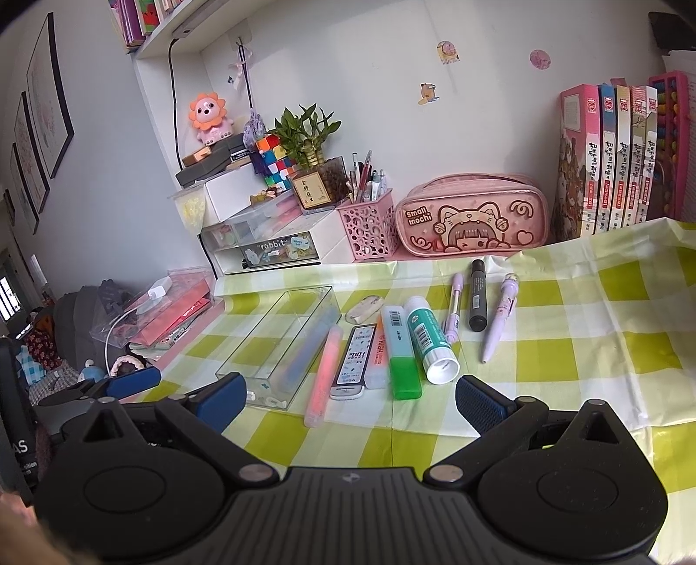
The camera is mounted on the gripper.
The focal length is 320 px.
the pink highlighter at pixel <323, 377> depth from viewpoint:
0.309 metres.
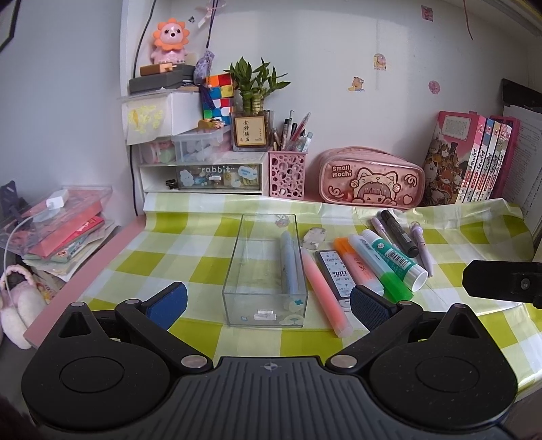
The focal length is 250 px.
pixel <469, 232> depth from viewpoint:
0.372 metres.
